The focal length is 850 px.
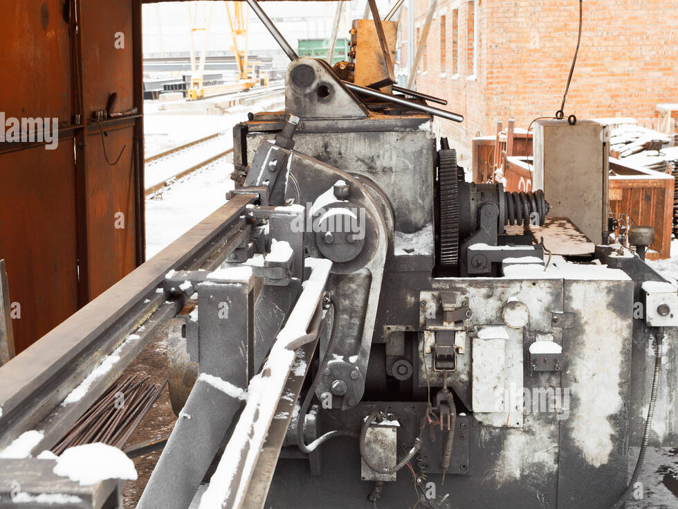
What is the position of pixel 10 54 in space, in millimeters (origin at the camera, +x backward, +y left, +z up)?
(-4908, 1913, 1162)

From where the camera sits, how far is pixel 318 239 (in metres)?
3.04

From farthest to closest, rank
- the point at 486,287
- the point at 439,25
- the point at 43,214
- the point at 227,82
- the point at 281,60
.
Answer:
the point at 281,60, the point at 227,82, the point at 439,25, the point at 43,214, the point at 486,287

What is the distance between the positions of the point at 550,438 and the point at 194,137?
21.0 m

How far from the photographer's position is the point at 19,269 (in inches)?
201

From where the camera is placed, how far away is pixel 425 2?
22102mm

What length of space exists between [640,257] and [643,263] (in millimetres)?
256

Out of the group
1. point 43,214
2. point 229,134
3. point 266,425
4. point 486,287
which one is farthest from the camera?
point 229,134

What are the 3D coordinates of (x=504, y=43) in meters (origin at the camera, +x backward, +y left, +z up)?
(-14.96, -2.90, 3.71)

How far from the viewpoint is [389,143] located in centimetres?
348

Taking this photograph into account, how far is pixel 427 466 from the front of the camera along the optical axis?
3.51 m

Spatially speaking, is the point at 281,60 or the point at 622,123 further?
the point at 281,60

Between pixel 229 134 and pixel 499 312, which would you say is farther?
pixel 229 134

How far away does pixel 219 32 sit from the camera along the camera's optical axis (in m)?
53.7

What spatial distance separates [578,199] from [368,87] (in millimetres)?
2976

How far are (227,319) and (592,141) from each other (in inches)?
210

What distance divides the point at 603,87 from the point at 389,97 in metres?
12.3

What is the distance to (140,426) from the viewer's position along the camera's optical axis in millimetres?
5345

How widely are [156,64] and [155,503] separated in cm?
5146

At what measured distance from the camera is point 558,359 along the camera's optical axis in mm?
3368

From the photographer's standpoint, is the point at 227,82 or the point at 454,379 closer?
the point at 454,379

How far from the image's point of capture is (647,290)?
3.51 metres

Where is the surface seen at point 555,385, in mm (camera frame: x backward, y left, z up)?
(-3424, -869, -526)
